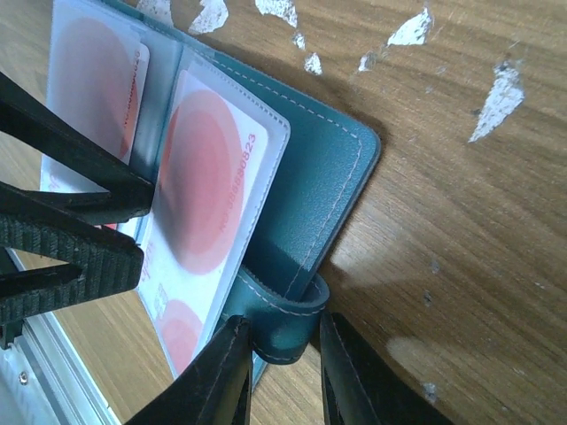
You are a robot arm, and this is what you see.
Operator: Work out how far the surface at column 446, row 194 is from the camera's viewpoint. Tell me briefly.
Robot: 75 millimetres or so.
Operator: At what distance from the camera does the surface at column 90, row 294 appear? Tell me briefly.
Robot: About 97 millimetres.
Operator: how far away is the cover @ column 319, row 177 from the camera in this shot
Tell me briefly.
Robot: Approximately 87 millimetres.
Operator: How much is the distance from the sleeved card @ column 209, row 186 to the surface at column 526, row 156? Tell me briefly.
Robot: roughly 74 millimetres
Operator: Depth reading at the sleeved card @ column 209, row 186? Tell me briefly.
Robot: Its depth is about 96 millimetres.
Operator: How far away from the viewer does the surface at column 526, row 156 sit? Tell me briefly.
Robot: Around 66 millimetres.
